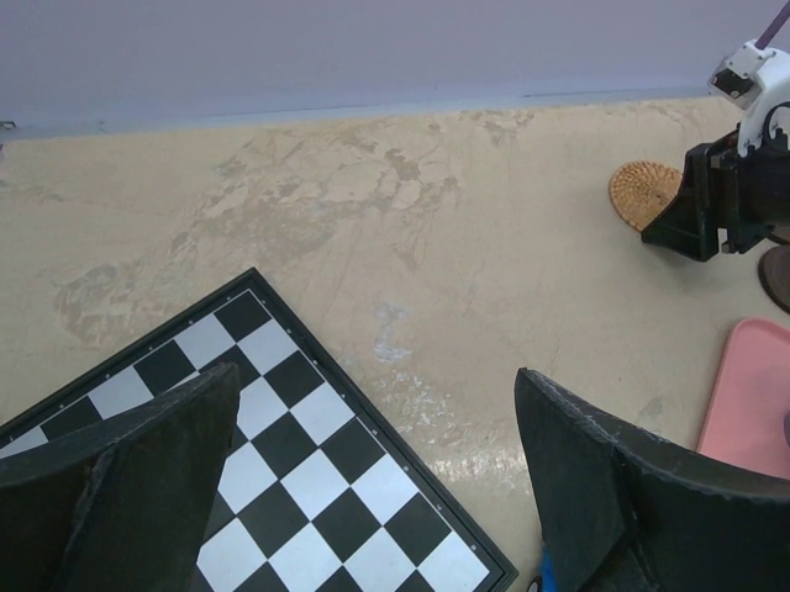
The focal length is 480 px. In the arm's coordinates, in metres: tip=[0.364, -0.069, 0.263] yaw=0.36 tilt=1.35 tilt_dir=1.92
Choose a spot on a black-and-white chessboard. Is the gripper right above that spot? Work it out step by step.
Black-and-white chessboard: pixel (327, 505)
Spot straight below the gripper: (366, 487)
Gap right in the picture ~ -0.028 m
Gap up in the picture ~ -0.012 m
Picture right, in the arm's axes = (cos(yaw), sin(yaw)) = (cos(0.36), sin(0.36)) = (0.936, 0.352)
Picture up, in the arm's axes = (-sin(yaw), cos(yaw)) = (-0.352, 0.936)
Move = gap right * picture right + gap up * picture up = -0.028 * (0.936, 0.352) + (-0.012) * (-0.352, 0.936) = (-0.022, -0.021) m
New position = tip + move = (0.364, -0.069) + (-0.022, -0.021) = (0.342, -0.090) m
Length of the move = sqrt((-0.022)**2 + (-0.021)**2) = 0.030 m
Lined up (within 0.02 m)? 0.030 >= 0.02, so no
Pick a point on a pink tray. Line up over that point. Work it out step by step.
Pink tray: pixel (749, 401)
Spot straight below the gripper: (366, 487)
Gap right in the picture ~ 0.338 m
Gap up in the picture ~ 0.078 m
Picture right, in the arm's axes = (cos(yaw), sin(yaw)) = (cos(0.36), sin(0.36)) = (0.936, 0.352)
Picture up, in the arm's axes = (-sin(yaw), cos(yaw)) = (-0.352, 0.936)
Move = gap right * picture right + gap up * picture up = 0.338 * (0.936, 0.352) + 0.078 * (-0.352, 0.936) = (0.289, 0.192) m
New position = tip + move = (0.364, -0.069) + (0.289, 0.192) = (0.653, 0.123) m
Length of the move = sqrt(0.289**2 + 0.192**2) = 0.347 m
Lined up to begin with (within 0.02 m)? 0.347 >= 0.02, so no
